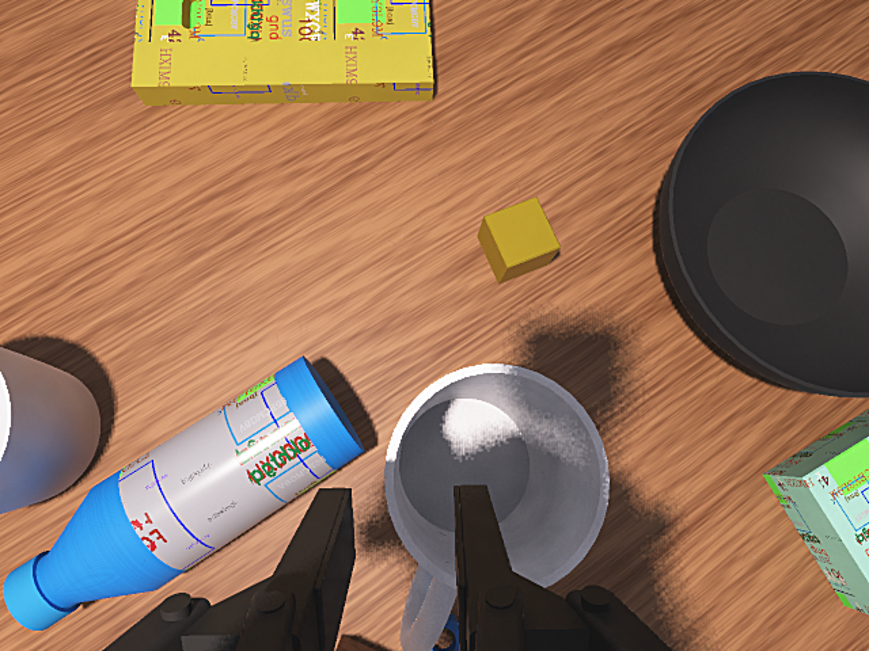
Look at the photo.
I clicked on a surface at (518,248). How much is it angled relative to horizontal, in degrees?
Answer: 0
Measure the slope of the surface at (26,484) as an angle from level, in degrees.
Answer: 86
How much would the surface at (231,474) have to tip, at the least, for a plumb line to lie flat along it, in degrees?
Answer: 79
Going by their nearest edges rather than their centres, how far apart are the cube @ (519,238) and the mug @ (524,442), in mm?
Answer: 64
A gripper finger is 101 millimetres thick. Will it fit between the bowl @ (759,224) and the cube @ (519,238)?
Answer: no
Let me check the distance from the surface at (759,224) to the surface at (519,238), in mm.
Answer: 154
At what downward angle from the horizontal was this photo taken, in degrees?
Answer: 78
